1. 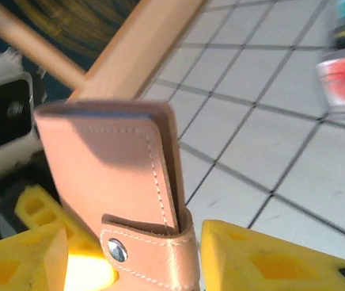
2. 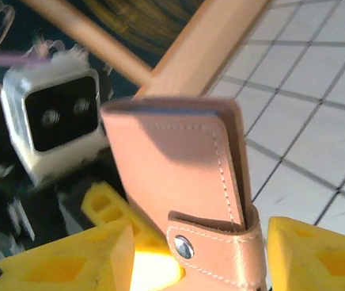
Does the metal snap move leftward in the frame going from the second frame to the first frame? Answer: Yes.
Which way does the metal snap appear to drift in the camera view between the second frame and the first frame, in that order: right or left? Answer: Left.
